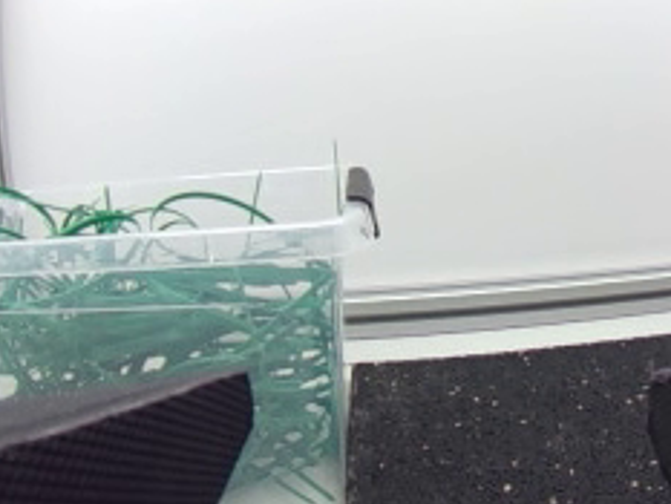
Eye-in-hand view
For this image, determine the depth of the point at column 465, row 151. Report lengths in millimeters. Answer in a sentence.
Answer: The point at column 465, row 151 has a depth from the camera of 604 millimeters.
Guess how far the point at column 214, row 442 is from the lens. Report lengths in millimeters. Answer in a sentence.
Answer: The distance between the lens and the point at column 214, row 442 is 107 millimeters.
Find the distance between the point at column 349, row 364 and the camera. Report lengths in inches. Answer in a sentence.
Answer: From where the picture was taken, the point at column 349, row 364 is about 21 inches away.
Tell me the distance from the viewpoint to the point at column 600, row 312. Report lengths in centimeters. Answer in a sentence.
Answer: The distance between the lens and the point at column 600, row 312 is 59 centimeters.
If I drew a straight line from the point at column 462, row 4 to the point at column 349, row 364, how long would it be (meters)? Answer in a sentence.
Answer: The distance of the point at column 462, row 4 from the point at column 349, row 364 is about 0.34 meters.
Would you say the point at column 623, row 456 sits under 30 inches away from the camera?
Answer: yep
